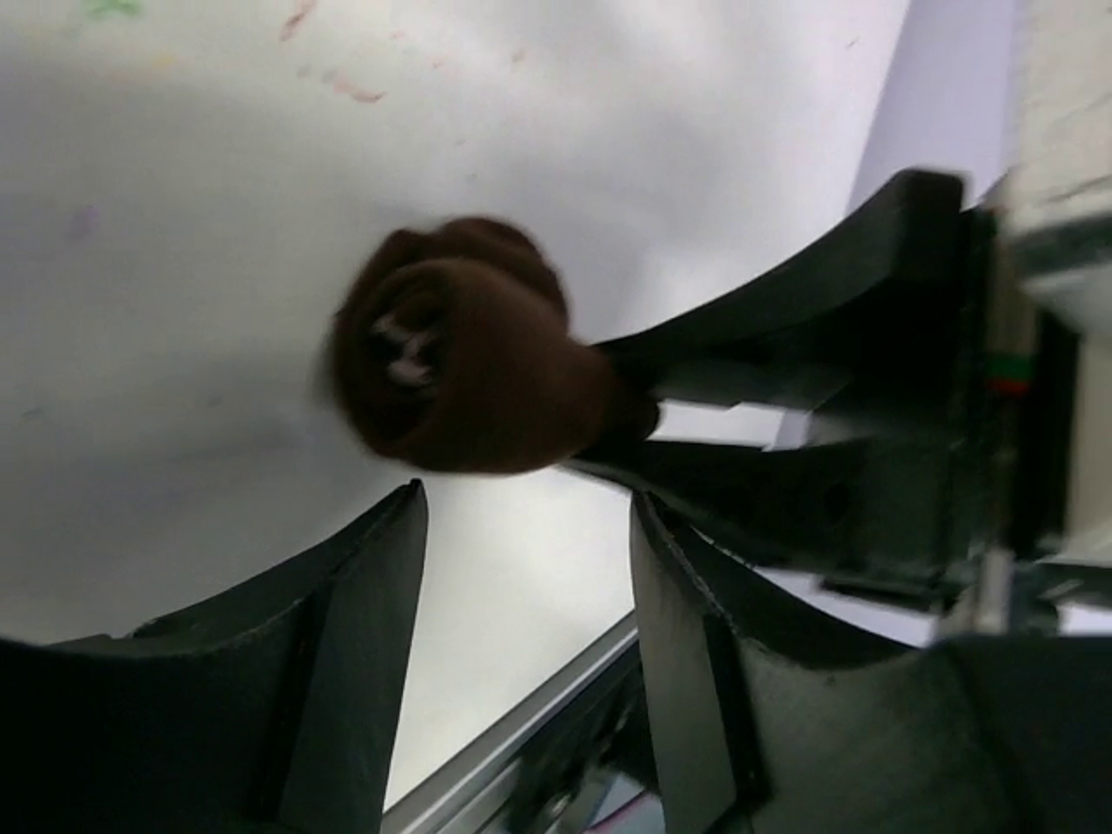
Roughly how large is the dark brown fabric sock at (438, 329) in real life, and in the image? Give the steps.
Physical size ≈ 6.0 cm
Opposite edges: (379, 251), (543, 466)
Apparent size = sqrt((543 - 379)^2 + (466 - 251)^2) = 270 px
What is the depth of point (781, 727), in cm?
5.2
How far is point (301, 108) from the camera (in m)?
0.122
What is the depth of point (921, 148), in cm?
51.5
